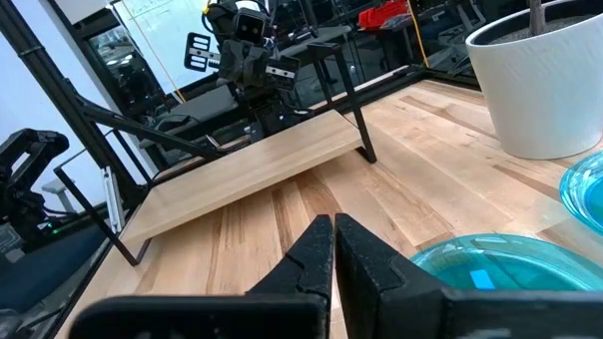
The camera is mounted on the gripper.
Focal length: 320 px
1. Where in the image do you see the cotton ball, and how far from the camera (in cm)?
No cotton ball in view, so I can't say.
2. If I'm looking through this camera, how far away is the pot? Reply in plain English.
The depth of the pot is 29.8 centimeters.
